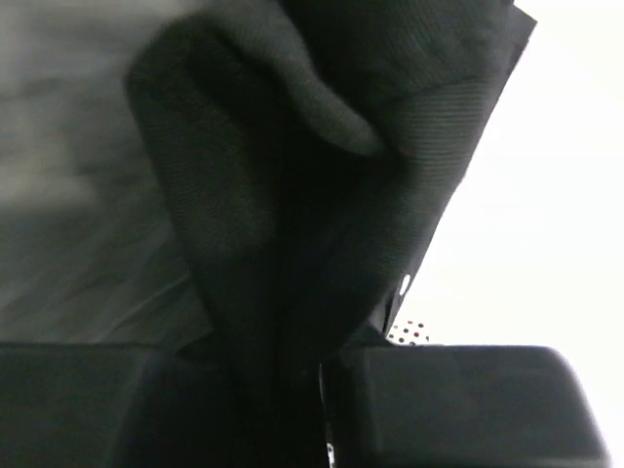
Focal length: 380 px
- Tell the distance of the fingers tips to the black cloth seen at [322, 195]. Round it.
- 0.08 m
